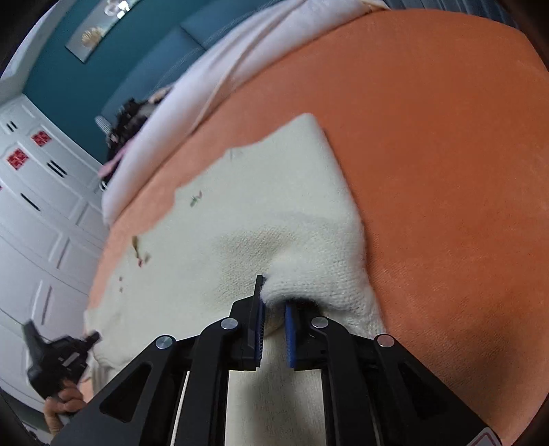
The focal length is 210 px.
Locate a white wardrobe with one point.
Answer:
(41, 205)

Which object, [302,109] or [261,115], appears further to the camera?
[261,115]

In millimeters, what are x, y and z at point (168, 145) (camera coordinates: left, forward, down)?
(364, 617, -291)

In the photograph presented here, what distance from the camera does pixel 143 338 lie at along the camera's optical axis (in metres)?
0.174

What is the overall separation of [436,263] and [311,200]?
8.7cm

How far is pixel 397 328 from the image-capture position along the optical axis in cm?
7.5

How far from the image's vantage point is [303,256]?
10.9 cm

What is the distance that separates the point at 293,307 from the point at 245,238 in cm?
6.9

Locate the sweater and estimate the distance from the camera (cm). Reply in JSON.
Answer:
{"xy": [257, 205], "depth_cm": 16.3}

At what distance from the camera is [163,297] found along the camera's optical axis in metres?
0.185

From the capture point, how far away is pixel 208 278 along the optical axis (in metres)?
0.155

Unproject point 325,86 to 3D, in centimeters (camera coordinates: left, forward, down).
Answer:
(-6.8, 23.8, -19.8)

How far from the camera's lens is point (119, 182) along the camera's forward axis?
0.646 m

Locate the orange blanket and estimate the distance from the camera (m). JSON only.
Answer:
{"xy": [446, 171], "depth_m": 0.093}

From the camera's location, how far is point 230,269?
145 mm

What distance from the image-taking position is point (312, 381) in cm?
8.3

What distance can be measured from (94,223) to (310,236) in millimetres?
1799

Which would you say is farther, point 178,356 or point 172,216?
point 172,216

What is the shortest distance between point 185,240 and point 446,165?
0.758 ft
